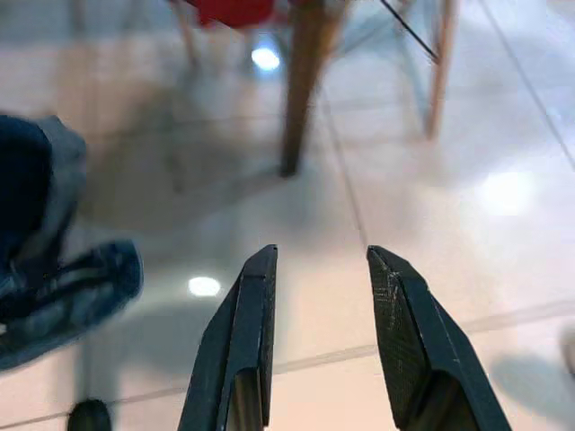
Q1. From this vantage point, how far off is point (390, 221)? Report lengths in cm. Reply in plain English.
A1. The estimated depth of point (390, 221) from the camera is 79.8 cm.

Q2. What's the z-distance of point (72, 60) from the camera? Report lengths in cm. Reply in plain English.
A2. The range from the camera to point (72, 60) is 88.6 cm.

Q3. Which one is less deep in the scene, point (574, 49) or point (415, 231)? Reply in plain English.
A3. Comparing point (574, 49) and point (415, 231), the smaller distance from the camera belongs to point (415, 231).

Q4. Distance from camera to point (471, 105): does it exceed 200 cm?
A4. nope

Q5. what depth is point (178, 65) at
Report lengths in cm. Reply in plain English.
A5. Point (178, 65) lies at roughly 90.4 cm from the camera.

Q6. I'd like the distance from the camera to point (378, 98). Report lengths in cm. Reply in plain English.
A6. Point (378, 98) has a depth from the camera of 89.6 cm.

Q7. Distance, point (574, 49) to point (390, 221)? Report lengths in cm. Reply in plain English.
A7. The real-world distance between point (574, 49) and point (390, 221) is approximately 76.5 cm.

